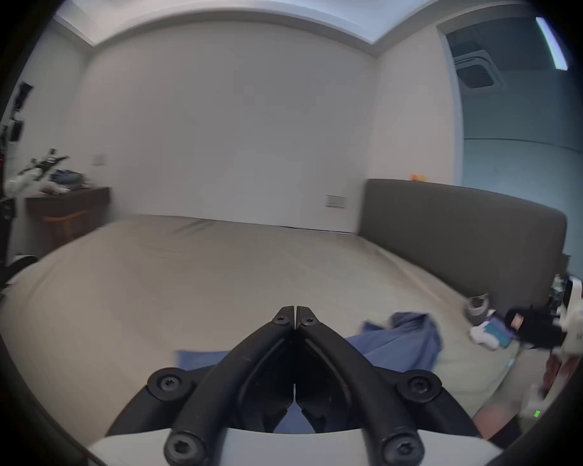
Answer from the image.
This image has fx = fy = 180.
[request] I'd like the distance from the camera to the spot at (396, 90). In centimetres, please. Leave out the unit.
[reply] 101.1
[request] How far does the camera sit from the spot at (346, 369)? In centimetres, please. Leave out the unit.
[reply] 5.3
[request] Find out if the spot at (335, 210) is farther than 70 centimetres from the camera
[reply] Yep
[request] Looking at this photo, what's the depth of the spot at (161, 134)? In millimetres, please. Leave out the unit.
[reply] 1022
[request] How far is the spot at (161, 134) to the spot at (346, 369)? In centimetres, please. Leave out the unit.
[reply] 161.0
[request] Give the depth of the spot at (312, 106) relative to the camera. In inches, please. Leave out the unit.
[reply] 47.6
